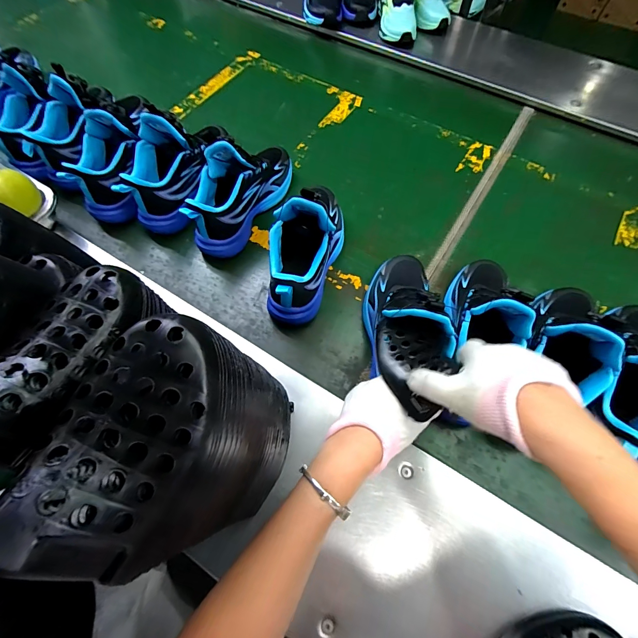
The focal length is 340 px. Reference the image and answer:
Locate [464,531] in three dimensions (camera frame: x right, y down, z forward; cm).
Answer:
(16.8, 24.4, 39.4)

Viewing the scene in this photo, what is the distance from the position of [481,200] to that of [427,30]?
559 mm

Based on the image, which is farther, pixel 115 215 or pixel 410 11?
pixel 410 11

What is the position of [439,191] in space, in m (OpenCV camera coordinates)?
(0.232, -0.245, 0.658)

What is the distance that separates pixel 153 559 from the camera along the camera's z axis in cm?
20.4

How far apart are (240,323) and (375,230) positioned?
286mm

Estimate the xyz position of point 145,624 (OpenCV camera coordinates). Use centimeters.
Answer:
(-18.9, 33.3, 37.4)

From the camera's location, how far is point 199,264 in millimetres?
579

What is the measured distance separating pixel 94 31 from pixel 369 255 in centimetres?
151.6

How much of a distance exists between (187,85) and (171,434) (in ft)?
3.159

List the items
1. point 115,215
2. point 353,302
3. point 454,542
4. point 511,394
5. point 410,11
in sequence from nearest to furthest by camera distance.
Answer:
point 511,394 → point 454,542 → point 353,302 → point 115,215 → point 410,11

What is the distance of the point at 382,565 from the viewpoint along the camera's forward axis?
0.386 m

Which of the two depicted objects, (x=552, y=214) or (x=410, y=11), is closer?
(x=552, y=214)

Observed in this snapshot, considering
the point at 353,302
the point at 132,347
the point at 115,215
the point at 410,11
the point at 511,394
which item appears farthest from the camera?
the point at 410,11

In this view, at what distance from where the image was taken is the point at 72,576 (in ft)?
0.568

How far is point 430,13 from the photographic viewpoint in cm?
85.1

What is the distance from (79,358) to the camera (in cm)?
22.2

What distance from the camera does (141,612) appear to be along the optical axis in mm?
371

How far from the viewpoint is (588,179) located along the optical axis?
26.69 inches

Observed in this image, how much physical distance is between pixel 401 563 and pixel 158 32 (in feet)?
4.219

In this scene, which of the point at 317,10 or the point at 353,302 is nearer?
the point at 353,302

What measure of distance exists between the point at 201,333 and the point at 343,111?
730mm

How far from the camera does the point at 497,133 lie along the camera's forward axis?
2.694ft
